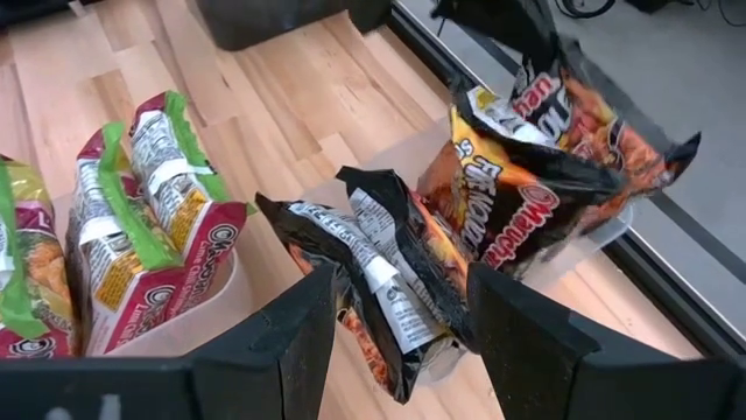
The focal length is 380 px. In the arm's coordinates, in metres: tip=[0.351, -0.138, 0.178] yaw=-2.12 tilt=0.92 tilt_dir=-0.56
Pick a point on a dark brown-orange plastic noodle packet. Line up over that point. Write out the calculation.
Dark brown-orange plastic noodle packet: pixel (385, 315)
Where the gripper would land: (393, 335)
Error right in the image ~ -0.003 m
Error up in the image ~ 0.009 m
Image right, in the arm's axes = (cos(yaw), sin(yaw)) = (cos(-2.12), sin(-2.12)) = (-0.522, -0.853)
Image up, in the arm's axes = (-sin(yaw), cos(yaw)) = (0.853, -0.522)
Move = error right * image right + error up * image up = -0.003 * (-0.522, -0.853) + 0.009 * (0.853, -0.522) = (0.009, -0.002) m
Target = tip + move = (0.351, -0.138) + (0.009, -0.002) = (0.360, -0.140) m
Length of the move = sqrt(0.009**2 + (-0.002)**2) = 0.009 m
Lined up to begin with (within 0.02 m)? 0.009 < 0.02, so yes
